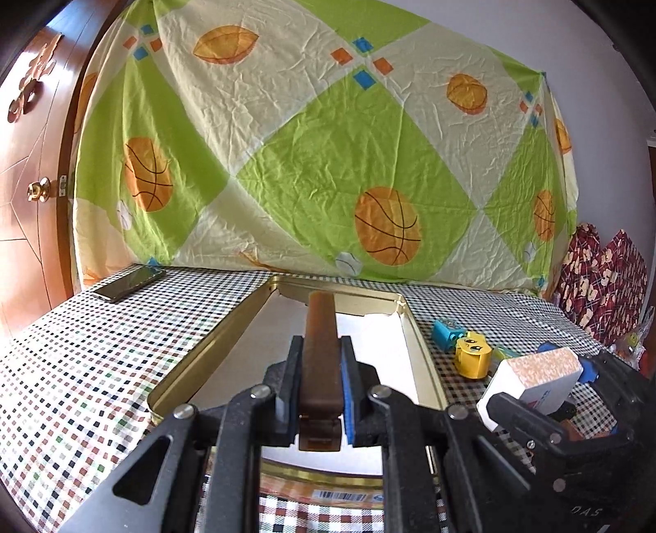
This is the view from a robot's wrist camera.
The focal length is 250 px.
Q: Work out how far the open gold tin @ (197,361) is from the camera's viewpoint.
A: about 18.4 centimeters
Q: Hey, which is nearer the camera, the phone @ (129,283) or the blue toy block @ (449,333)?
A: the blue toy block
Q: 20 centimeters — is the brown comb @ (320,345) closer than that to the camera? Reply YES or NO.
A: YES
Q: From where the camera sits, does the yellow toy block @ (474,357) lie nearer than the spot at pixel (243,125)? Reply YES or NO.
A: YES
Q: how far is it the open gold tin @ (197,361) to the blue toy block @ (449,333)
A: about 29.9 centimeters
